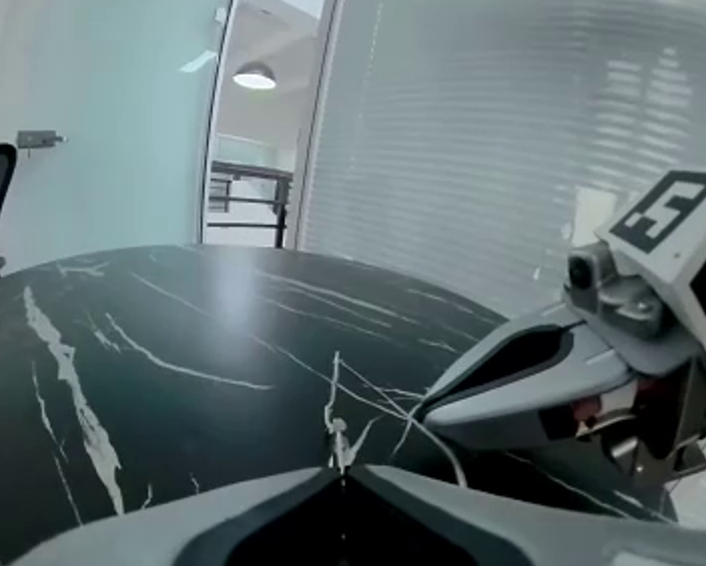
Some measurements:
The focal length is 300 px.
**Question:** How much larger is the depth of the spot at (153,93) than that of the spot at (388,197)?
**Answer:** approx. 18.8in

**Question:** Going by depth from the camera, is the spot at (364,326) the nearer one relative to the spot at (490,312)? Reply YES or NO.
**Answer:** YES

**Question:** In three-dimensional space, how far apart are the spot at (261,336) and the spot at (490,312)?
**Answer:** approx. 15.4in

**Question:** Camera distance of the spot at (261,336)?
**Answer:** approx. 11.0in

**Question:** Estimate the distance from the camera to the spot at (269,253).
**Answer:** approx. 24.4in

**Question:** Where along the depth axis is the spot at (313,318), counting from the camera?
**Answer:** approx. 13.5in

